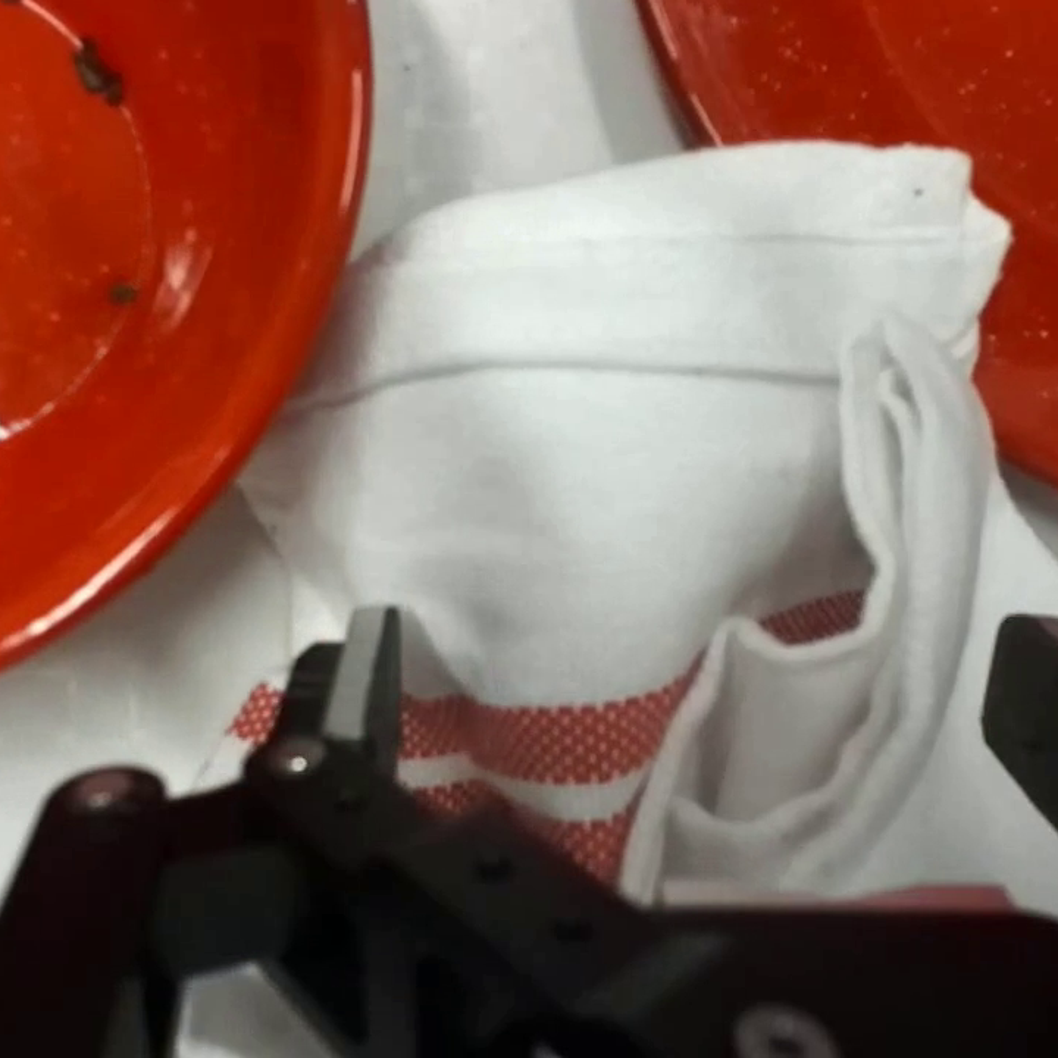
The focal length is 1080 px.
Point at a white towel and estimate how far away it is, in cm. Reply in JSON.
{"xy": [626, 453], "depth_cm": 14.4}
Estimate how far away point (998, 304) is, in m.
0.184
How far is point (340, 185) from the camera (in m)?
0.142
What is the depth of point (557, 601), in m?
0.145
